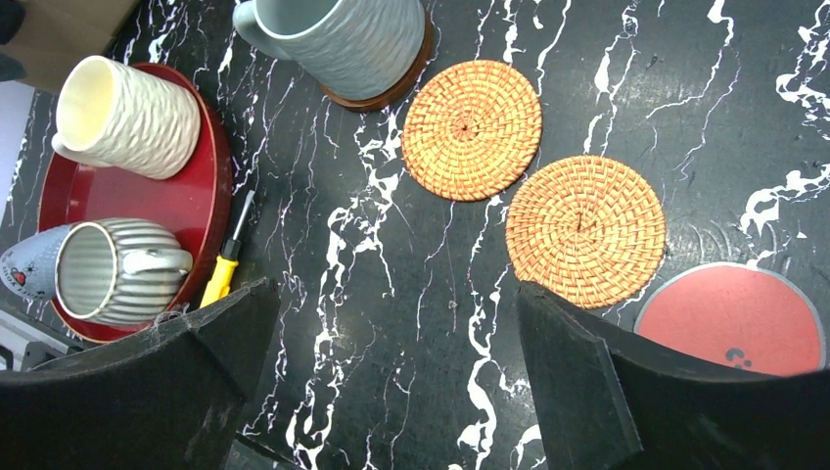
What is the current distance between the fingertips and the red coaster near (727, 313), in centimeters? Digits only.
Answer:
20.7
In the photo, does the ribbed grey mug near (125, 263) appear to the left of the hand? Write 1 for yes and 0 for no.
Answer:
1
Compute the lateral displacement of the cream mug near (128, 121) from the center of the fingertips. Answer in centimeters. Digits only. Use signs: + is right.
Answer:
-24.2
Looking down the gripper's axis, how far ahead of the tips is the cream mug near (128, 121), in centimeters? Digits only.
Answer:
23.8
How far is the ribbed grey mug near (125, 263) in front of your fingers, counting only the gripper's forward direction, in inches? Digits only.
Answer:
5.1
